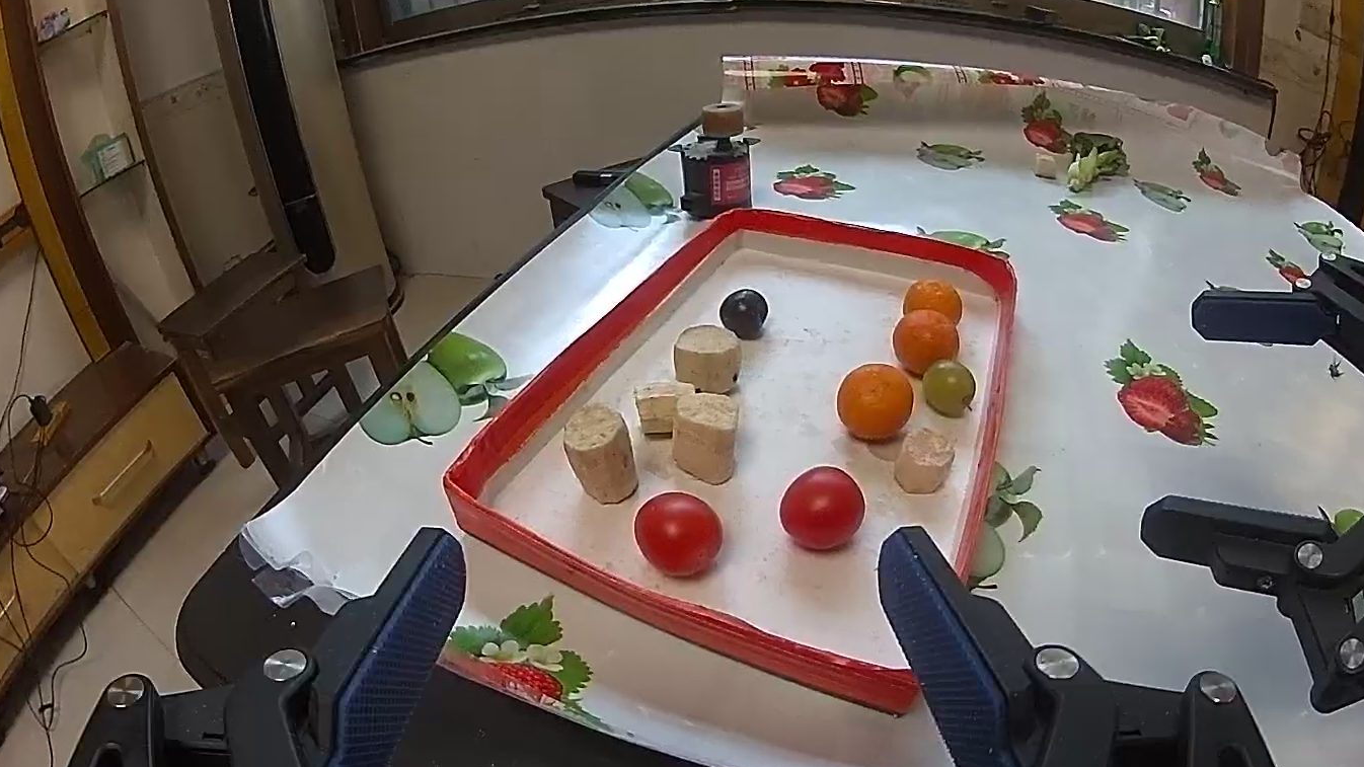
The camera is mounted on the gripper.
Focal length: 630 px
Query: The green grape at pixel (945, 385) is fixed in place; which horizontal direction should the beige chunk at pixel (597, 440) be shifted to reach it?
Result: right
Query: Along the camera's axes, how far is it from the red-rimmed white tray at pixel (800, 614) to the green grape at pixel (945, 385) in each of left/right, up/down and forward/back? I need it in cm. Use signs: + is right and up and forward.
Result: 8.6, 8.2, 6.9
Query: Based on the photo, is the beige chunk too wide to grip with fingers that open to 4 centimeters? (Y/N)
Result: N.
